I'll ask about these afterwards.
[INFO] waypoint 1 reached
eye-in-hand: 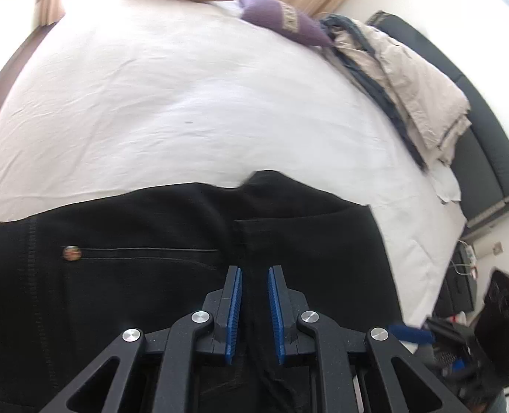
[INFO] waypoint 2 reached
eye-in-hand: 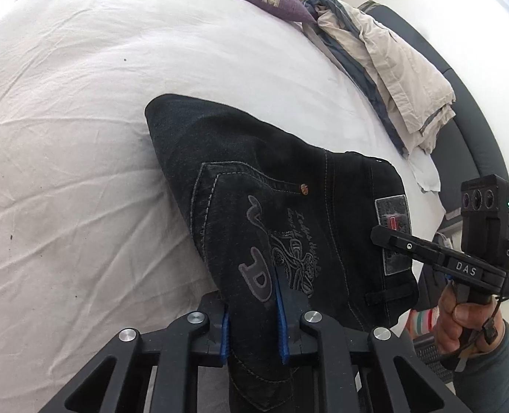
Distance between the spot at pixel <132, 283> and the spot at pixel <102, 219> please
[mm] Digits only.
45
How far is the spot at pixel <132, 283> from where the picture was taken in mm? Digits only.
122
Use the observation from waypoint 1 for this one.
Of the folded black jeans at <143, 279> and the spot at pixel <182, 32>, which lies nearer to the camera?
folded black jeans at <143, 279>
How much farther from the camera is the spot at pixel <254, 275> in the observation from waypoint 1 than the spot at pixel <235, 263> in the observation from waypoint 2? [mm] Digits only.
118
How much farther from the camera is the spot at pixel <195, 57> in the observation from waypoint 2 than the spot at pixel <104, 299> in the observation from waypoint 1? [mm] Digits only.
106
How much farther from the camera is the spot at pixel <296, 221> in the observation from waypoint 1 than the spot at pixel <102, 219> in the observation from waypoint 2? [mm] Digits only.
133
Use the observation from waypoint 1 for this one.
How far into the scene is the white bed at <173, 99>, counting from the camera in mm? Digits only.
285
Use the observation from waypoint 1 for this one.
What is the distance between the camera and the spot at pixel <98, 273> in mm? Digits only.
149
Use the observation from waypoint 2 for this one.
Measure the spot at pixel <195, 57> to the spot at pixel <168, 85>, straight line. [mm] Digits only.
89
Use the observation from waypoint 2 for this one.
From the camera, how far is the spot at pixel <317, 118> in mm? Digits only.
397
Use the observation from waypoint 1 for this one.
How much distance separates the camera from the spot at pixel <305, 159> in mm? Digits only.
380
